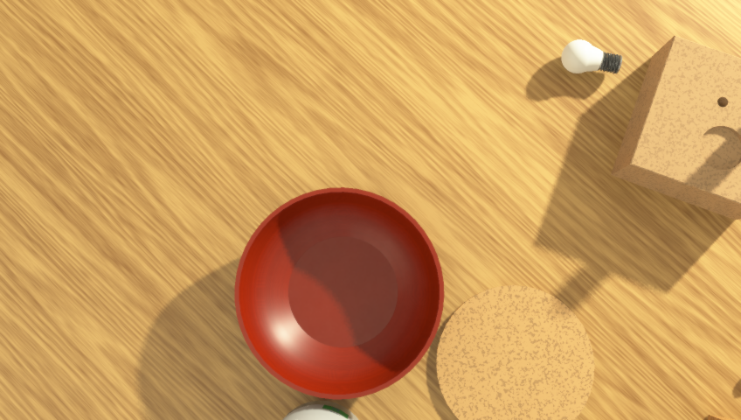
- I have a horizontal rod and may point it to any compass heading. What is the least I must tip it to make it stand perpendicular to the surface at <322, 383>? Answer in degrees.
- around 28°
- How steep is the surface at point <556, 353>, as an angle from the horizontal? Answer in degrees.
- around 0°
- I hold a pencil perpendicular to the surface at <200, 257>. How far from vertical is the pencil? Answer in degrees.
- around 0°
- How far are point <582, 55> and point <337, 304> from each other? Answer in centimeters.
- around 20.6 centimeters
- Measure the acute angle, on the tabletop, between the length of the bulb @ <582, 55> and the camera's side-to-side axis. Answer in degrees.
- around 12°
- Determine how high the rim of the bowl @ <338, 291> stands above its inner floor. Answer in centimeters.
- around 3.0 centimeters
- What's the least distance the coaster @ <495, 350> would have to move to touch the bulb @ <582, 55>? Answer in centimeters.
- around 13.2 centimeters
